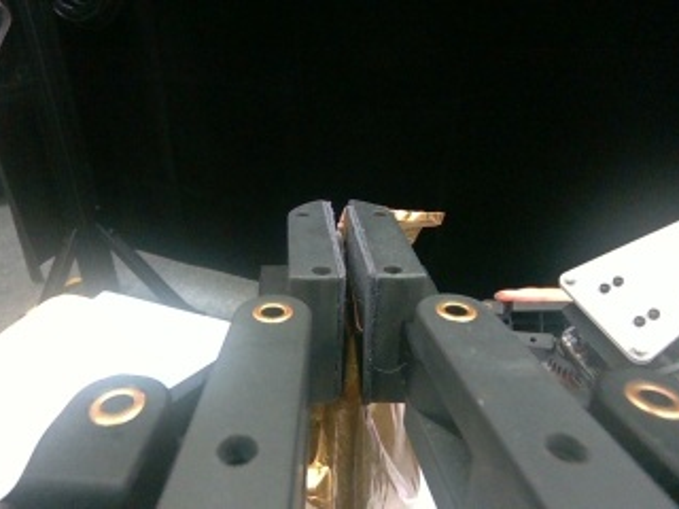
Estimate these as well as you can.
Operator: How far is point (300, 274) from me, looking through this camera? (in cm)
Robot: 8 centimetres
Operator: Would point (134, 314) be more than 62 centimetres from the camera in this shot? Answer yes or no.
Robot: No
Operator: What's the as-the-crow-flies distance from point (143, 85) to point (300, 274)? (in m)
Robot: 1.32 metres
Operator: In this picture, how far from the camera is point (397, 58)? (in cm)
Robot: 99 centimetres
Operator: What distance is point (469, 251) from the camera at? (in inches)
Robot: 45 inches
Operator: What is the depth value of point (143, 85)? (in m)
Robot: 1.21 metres
